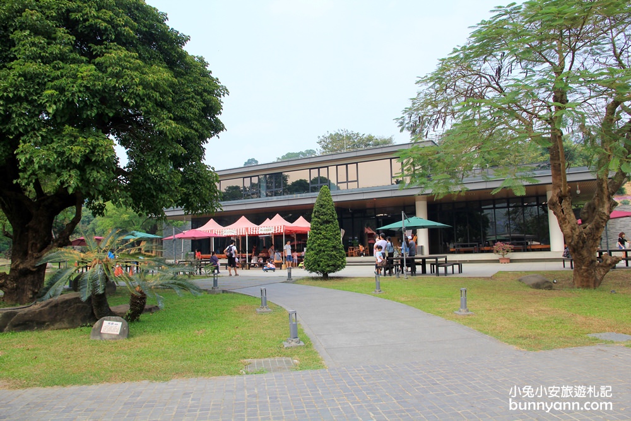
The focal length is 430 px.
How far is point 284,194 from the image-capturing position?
108 ft

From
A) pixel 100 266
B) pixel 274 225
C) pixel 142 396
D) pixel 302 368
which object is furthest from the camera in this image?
pixel 274 225

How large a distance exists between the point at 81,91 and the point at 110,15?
2.62m

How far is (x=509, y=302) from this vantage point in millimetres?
10164

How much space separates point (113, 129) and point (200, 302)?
5.49 metres

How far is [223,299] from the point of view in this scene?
481 inches

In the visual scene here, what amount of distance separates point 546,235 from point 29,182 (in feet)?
89.5

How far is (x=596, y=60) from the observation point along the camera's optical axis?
490 inches

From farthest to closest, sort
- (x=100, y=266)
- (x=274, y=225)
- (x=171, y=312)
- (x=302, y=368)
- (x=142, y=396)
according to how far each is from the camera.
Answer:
(x=274, y=225)
(x=171, y=312)
(x=100, y=266)
(x=302, y=368)
(x=142, y=396)

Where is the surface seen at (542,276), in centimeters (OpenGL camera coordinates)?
(759, -220, -1423)

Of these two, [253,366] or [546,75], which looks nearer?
[253,366]

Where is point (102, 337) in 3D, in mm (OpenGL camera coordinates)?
(-3657, -2178, -7305)

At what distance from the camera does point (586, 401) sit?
433 cm

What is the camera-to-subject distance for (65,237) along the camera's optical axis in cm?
1206

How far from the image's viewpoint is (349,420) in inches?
159

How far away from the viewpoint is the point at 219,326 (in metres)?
8.35

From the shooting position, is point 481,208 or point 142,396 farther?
point 481,208

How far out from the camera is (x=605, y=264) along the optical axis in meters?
12.5

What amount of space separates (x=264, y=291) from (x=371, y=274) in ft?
32.8

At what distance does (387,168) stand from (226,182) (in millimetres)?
13723

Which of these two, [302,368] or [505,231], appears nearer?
[302,368]

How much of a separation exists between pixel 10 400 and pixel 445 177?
10.6m

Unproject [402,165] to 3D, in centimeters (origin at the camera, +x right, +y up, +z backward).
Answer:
(265, 137, -1299)
